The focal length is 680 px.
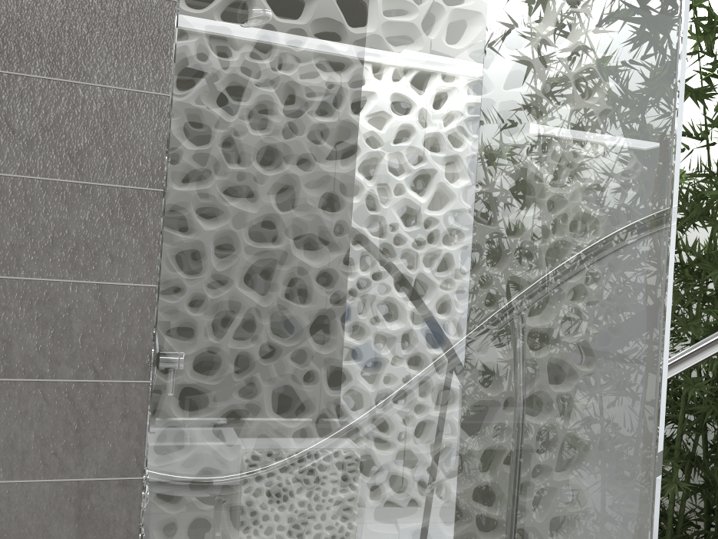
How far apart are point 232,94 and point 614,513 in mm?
947

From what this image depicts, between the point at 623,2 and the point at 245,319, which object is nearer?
the point at 245,319

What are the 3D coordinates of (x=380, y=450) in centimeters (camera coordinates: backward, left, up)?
(-105, -3, -28)

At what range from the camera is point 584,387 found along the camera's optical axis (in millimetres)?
1163

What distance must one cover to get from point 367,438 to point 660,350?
1.85 ft

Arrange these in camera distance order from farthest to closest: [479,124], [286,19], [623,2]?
[623,2] → [479,124] → [286,19]

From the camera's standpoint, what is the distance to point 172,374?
0.96 m

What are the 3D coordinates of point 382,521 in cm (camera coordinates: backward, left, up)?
(-105, -4, -39)

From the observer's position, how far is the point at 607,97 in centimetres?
117

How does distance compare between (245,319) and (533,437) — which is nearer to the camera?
(245,319)

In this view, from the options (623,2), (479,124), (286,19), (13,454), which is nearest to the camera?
(13,454)

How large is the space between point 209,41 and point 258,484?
0.64 meters

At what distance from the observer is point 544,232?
1.14 meters

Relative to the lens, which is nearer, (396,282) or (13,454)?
(13,454)

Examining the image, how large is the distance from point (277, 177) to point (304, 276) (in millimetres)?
151

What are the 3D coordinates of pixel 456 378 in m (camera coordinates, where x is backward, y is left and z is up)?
(-1.09, -0.16, -0.17)

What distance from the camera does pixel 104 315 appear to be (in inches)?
36.7

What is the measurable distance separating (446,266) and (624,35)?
20.7 inches

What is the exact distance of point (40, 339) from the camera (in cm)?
91

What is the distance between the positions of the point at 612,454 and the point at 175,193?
851 mm

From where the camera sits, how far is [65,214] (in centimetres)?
92

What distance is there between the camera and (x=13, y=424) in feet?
2.95

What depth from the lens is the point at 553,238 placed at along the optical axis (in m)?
1.14
